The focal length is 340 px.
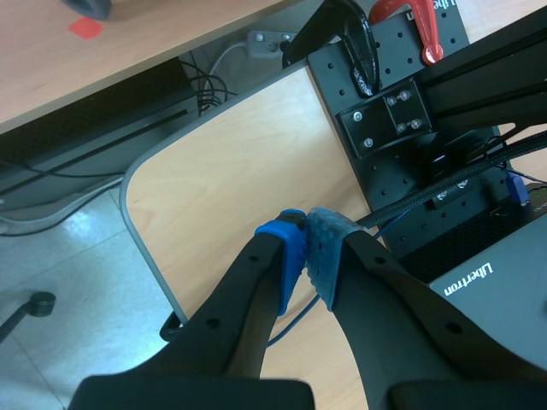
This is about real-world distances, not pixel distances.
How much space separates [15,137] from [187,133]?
0.887ft

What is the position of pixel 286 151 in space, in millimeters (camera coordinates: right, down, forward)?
(11, -65, 362)

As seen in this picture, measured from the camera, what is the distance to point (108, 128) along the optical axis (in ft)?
1.609

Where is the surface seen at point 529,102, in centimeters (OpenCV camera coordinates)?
(19.0, -8.2, 25.0)

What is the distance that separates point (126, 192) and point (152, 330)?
0.857 metres

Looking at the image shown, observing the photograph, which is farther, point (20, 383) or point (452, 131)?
point (20, 383)

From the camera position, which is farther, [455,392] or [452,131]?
[452,131]

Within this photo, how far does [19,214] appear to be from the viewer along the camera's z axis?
36.99 inches

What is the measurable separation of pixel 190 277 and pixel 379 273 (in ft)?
0.976

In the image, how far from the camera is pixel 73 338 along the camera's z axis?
100.6cm

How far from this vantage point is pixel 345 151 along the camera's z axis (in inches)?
14.83

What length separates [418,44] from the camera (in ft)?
1.229

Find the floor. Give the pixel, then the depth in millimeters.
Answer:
(68, 256), 980 millimeters

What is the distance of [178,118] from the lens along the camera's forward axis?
59.7cm

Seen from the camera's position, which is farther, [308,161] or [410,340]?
[308,161]

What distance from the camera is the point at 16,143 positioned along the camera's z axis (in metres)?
0.442

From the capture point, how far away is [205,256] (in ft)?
1.160

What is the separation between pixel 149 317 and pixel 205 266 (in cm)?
81.1
